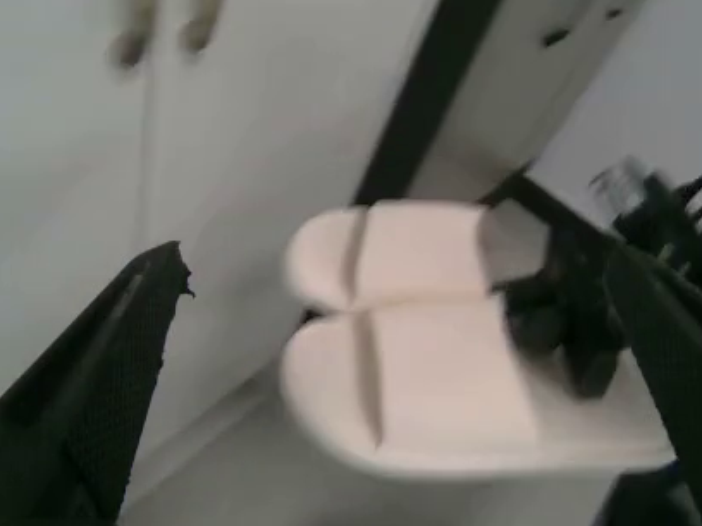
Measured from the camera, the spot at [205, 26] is 21 centimeters away.
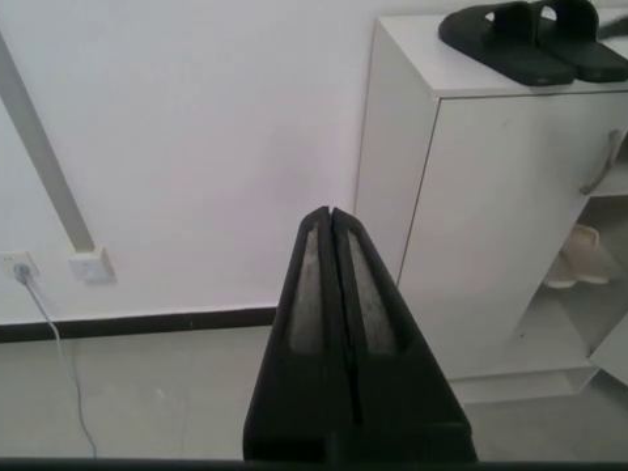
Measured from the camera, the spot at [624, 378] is 76 centimeters away.
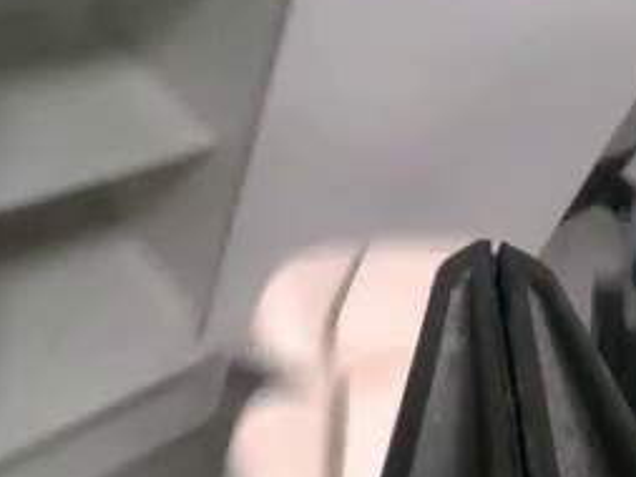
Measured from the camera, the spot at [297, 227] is 57 centimeters away.
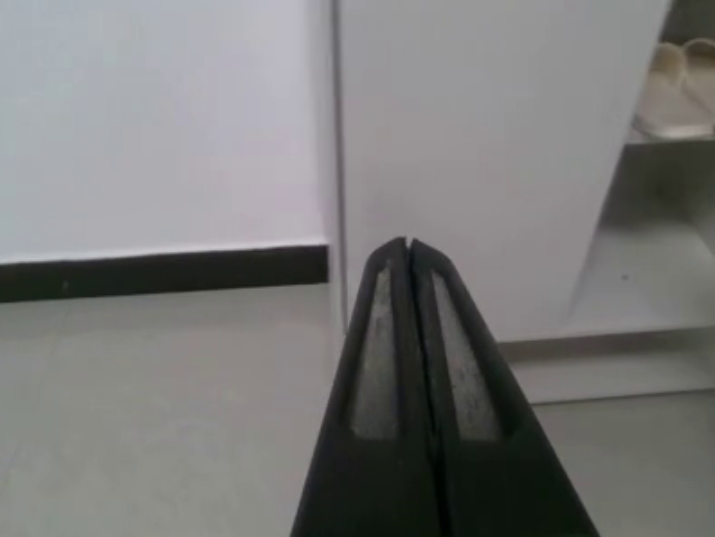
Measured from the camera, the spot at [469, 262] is 49 centimeters away.
